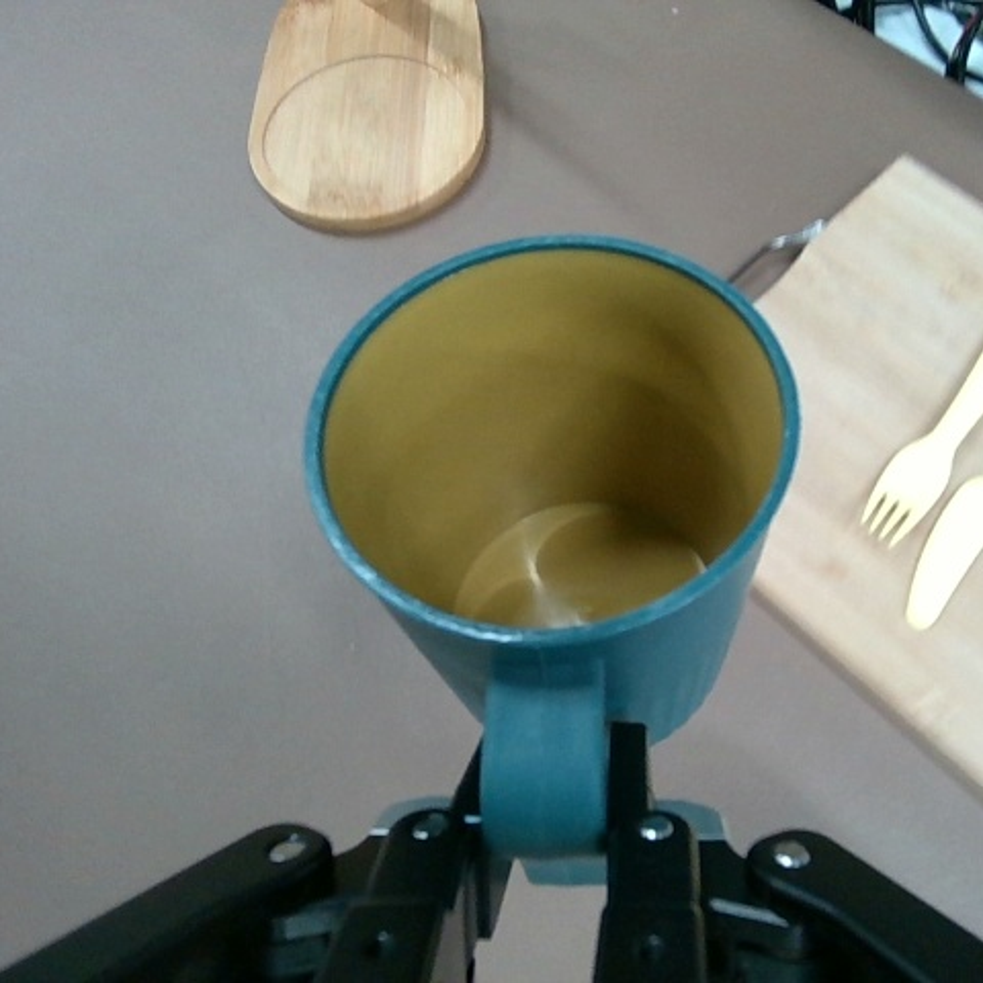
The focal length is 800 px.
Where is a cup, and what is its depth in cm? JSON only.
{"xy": [553, 469], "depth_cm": 19.7}
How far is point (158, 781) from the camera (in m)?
0.337
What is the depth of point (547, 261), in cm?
14.9
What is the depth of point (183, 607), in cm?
36.6
